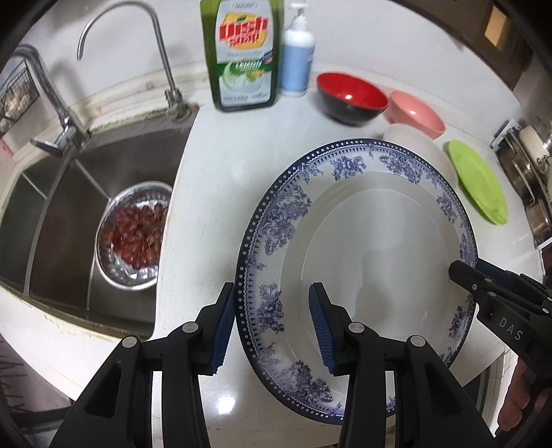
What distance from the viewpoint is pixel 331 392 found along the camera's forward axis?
9.4 centimetres

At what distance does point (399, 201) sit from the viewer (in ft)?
0.49

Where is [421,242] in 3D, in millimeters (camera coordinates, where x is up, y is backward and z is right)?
(-7, -147, 125)

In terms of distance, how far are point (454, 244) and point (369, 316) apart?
0.11m

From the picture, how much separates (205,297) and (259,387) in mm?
94

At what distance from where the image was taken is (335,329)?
76 millimetres

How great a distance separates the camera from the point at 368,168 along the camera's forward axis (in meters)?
0.14

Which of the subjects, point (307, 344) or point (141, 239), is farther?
point (141, 239)

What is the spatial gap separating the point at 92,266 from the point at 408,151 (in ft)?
1.91

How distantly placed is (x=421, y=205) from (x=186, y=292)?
0.730ft

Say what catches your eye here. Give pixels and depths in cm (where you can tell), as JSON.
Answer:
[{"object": "sink", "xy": [68, 214]}, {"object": "blue-patterned plate", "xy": [362, 248], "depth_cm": 14.2}, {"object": "white tabletop", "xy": [213, 179], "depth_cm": 23.0}]

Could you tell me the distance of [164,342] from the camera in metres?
0.07

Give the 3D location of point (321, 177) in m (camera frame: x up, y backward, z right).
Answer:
(0.038, -0.135, 0.032)

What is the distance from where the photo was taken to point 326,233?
13.7 centimetres

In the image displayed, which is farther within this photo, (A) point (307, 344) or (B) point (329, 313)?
(A) point (307, 344)

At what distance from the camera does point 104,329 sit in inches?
6.24

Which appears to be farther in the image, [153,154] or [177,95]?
[153,154]

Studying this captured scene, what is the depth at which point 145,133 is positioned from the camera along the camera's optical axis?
0.29 m
